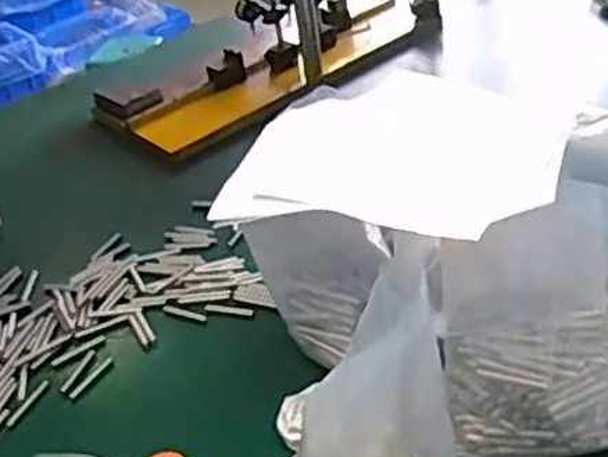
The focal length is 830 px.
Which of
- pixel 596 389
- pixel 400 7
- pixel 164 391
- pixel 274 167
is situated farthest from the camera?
pixel 400 7

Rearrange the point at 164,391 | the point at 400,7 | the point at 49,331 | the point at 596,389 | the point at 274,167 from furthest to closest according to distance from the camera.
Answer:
the point at 400,7, the point at 49,331, the point at 164,391, the point at 274,167, the point at 596,389

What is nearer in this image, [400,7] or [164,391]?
[164,391]

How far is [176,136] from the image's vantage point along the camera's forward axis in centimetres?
134.4

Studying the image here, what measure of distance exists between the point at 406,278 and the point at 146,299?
1.513ft

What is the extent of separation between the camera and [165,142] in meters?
1.316

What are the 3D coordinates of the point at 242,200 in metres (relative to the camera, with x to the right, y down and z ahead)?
(-0.053, -0.025, 0.719)

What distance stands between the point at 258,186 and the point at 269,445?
0.773 ft

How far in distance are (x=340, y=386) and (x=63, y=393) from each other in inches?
17.27

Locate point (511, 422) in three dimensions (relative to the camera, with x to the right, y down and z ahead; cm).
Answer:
(16.9, 15.7, 67.8)

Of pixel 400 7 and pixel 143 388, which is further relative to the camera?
pixel 400 7

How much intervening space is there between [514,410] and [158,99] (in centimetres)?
90.0

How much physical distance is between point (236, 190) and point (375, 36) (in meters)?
0.918

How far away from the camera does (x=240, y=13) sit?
141.6 cm

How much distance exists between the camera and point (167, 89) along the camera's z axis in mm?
1388

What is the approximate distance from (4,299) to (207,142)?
1.247 feet

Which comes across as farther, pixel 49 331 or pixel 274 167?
pixel 49 331

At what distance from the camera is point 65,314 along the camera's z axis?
0.985 m

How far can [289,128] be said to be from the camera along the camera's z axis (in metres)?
0.824

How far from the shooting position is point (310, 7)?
1.368 meters

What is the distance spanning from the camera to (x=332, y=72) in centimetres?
147.3

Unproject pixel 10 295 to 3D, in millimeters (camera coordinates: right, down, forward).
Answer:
(-362, 81, 1050)

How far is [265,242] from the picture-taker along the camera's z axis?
80.7cm
